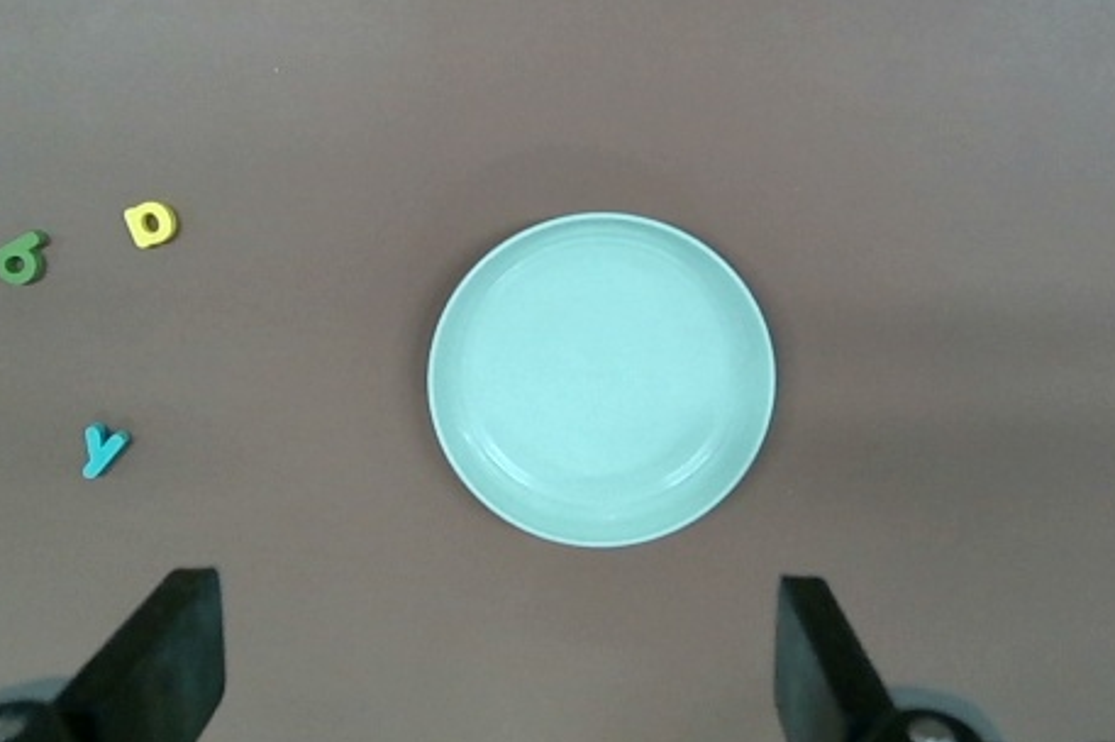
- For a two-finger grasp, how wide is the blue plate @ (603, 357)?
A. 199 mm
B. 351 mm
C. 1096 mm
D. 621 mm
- A.
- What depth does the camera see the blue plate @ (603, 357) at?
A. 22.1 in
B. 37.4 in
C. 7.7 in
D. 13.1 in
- A.
